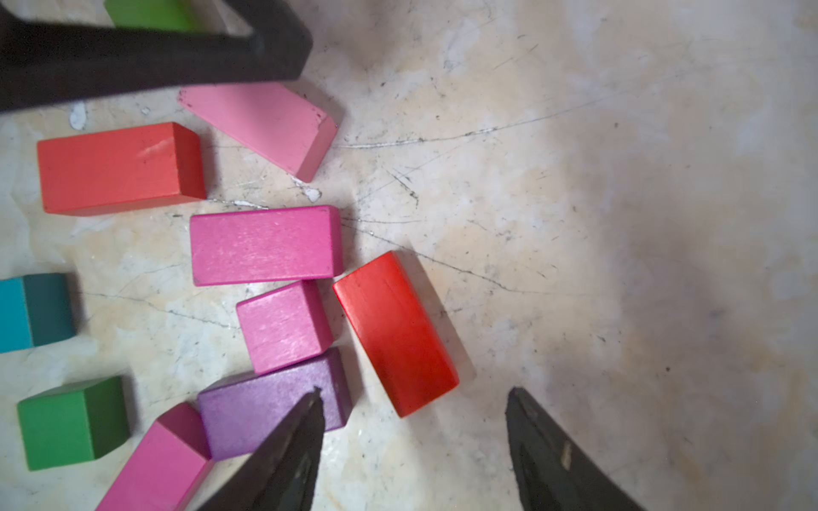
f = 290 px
Let me know the length of the red block at (395, 331). (Unit: mm) 60 mm
Please report the distance between the lens and the purple block at (265, 407). (Unit: mm) 122 mm
Does the red block at (395, 331) measure less than 60 mm from side to side? yes
How far from the camera would you say the red block at (395, 331) is? (Unit: mm) 120 mm
